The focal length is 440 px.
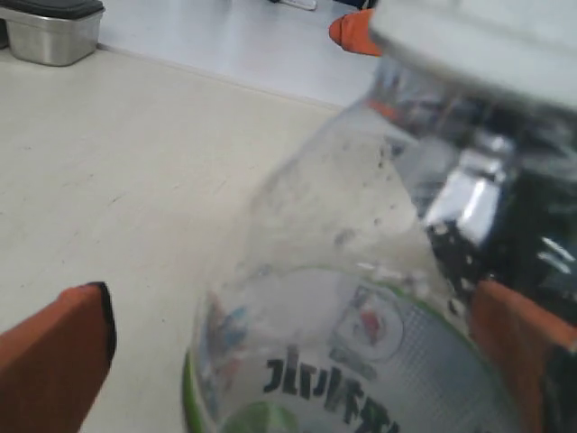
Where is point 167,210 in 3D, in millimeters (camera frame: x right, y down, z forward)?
(-100, 12, 370)

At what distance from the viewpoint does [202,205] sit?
38.9 centimetres

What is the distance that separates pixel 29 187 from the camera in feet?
1.158

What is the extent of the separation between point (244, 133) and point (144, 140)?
125mm

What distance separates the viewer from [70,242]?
1.021ft

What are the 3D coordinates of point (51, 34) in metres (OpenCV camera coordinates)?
(-0.288, -0.198, 0.549)

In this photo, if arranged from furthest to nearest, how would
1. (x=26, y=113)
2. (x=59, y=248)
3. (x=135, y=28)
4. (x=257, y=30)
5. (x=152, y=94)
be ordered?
(x=257, y=30), (x=135, y=28), (x=152, y=94), (x=26, y=113), (x=59, y=248)

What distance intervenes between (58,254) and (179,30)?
69.9 centimetres

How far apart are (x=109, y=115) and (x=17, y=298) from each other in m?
0.282

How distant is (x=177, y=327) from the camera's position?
0.270 m

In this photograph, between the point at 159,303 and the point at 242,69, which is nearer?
the point at 159,303

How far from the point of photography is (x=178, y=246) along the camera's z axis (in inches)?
13.13

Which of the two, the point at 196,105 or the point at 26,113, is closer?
the point at 26,113

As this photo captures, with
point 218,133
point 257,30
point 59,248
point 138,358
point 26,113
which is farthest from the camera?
point 257,30

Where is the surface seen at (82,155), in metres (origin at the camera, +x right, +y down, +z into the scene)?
(-0.189, -0.038, 0.412)

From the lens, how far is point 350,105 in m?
0.739

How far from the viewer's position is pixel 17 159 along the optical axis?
38.2 cm

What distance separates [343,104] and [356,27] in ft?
1.452

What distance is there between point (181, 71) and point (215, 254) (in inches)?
17.17

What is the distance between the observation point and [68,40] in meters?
0.570

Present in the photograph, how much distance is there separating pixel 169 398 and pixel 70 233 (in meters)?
0.151

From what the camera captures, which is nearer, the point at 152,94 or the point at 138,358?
the point at 138,358

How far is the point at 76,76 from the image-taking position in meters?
0.571
